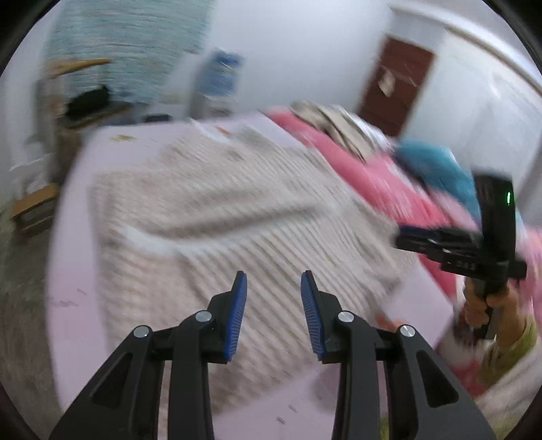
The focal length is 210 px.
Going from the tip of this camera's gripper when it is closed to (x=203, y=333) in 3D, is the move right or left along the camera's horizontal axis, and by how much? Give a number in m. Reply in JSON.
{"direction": "left", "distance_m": 0.025}

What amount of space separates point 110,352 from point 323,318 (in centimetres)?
18.8

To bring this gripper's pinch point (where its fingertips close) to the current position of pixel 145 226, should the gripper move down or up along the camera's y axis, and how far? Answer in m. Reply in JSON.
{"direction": "up", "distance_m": 0.037}

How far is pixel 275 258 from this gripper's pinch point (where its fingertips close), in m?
0.105

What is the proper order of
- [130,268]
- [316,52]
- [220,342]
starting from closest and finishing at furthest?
[220,342] < [130,268] < [316,52]

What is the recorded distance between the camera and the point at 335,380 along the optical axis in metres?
0.142

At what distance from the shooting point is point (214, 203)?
263 mm

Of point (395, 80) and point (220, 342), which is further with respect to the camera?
point (395, 80)

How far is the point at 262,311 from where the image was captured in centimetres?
17.6

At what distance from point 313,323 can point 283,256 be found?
6.21 inches

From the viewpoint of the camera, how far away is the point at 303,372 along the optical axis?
0.146m

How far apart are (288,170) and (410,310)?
13.35 inches

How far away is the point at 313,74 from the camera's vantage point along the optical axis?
5.541 feet

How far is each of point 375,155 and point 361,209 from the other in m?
0.367

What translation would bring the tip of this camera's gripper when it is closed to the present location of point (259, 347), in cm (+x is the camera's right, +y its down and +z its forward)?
(-0.8, 6.4, 2.3)

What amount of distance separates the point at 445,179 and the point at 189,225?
1.025 m

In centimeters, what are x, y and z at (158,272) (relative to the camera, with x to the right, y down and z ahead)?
(-11.3, 4.5, 18.8)

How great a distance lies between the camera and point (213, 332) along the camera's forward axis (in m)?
0.071

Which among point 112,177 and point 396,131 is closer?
point 112,177

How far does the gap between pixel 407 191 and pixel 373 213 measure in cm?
24.9

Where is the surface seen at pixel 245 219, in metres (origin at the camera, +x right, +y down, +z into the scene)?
(-0.029, -0.011, 0.251)

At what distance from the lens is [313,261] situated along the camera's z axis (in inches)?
9.88

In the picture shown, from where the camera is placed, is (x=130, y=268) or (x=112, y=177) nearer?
(x=130, y=268)

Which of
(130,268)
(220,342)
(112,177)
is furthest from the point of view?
(112,177)

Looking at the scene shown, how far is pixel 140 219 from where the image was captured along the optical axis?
0.665 ft

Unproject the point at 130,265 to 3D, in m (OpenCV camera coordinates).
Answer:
(-0.145, 0.038, 0.180)

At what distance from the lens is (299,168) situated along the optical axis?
40.1 centimetres
